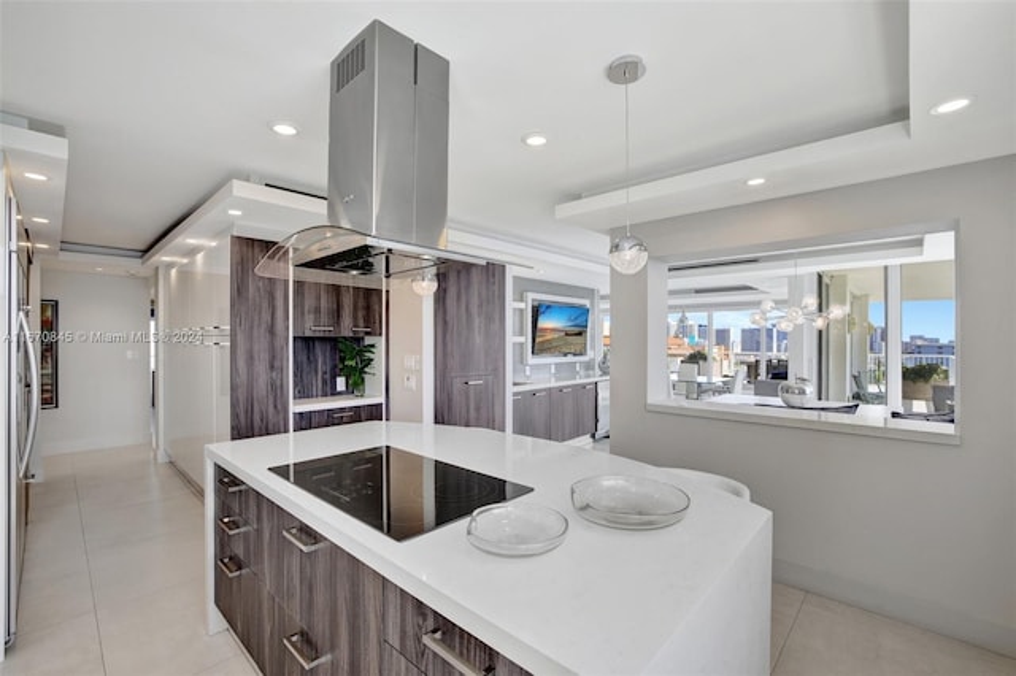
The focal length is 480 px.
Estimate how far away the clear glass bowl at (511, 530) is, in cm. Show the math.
Endpoints: (466, 525), (566, 533)
Physical span ≈ 27.5 cm
Span in the image = √((566 − 466)² + (533 − 525)²) = 100 px
Depth = focal length × physical span / span in the image = 480 × 27.5 / 100 = 132.0 cm
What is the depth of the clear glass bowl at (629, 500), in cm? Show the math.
Endpoints: (571, 503), (690, 503)
Physical span ≈ 37.0 cm
Span in the image = 690 − 571 = 119 px
Depth = focal length × physical span / span in the image = 480 × 37.0 / 119 = 149.2 cm
